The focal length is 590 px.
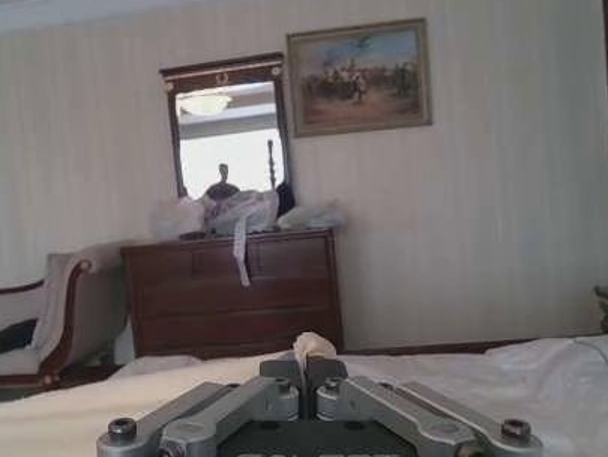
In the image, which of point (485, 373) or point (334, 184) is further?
point (334, 184)

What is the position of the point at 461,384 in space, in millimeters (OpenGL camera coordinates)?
(362, -359, -1371)

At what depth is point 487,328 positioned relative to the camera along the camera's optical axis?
3.523m

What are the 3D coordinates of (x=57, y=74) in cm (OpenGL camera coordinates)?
(-156.8, 98.2, -365.2)

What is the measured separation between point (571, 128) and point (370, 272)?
140.0 cm

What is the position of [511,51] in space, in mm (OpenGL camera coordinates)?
(1171, 1002, -3403)

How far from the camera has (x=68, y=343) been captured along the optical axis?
9.777 feet

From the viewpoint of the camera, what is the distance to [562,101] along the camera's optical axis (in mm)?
3399

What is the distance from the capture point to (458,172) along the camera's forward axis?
11.419 ft

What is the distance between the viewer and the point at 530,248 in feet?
11.393

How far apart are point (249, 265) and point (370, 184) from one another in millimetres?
914

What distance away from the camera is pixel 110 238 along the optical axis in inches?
145.29

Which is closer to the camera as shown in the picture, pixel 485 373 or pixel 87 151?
pixel 485 373

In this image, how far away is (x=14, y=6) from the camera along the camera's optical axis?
3.644 m

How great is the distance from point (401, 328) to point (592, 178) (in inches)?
54.31

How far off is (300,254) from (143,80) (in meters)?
1.531

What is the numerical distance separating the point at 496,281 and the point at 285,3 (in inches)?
80.96

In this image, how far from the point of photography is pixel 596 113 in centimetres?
338.6

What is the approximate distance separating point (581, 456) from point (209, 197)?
279.9cm

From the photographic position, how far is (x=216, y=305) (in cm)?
315.7

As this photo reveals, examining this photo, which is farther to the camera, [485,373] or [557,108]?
[557,108]
